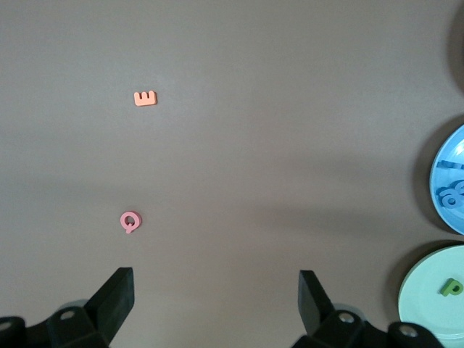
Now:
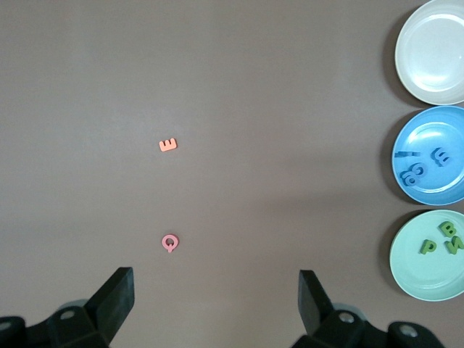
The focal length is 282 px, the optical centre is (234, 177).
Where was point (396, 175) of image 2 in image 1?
[432, 191]
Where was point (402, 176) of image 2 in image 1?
[440, 193]
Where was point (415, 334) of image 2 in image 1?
on the gripper
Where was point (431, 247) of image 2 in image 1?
[455, 289]
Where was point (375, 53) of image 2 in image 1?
[444, 20]
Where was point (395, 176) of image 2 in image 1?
[431, 192]
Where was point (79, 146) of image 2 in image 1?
[34, 80]
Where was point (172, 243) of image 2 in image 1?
[132, 223]
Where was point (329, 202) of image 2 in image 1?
[337, 209]
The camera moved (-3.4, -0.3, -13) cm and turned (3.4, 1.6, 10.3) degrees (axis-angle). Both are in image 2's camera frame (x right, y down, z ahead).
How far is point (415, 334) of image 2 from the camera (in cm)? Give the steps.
In image 1: it moves with the camera, so can't triangulate
Estimated depth ≈ 9.2 cm
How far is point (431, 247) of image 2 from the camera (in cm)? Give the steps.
In image 1: (455, 289)
Lens distortion: small
Without the rotation = (455, 289) rotated by (-3.4, -1.6, -10.3) degrees = (465, 265)
Parallax in x = 465 − 431 = 34 px
Pixels from centre = 465 − 234 = 231 px
Depth = (focal length × move right − pixels from centre × move ahead) / parallax = (282 × (-3.4) − 231 × (-13)) / 34 = (-958.8 − (-3003)) / 34 = 2044.2 / 34 = 60.1 cm
